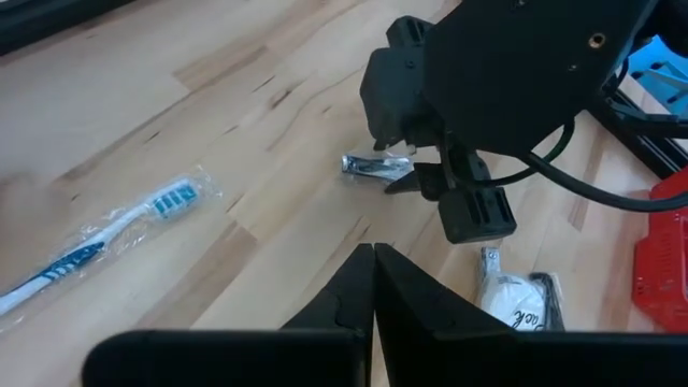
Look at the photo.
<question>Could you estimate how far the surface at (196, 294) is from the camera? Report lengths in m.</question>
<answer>It's about 0.235 m away.</answer>
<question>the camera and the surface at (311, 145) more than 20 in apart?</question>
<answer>no</answer>
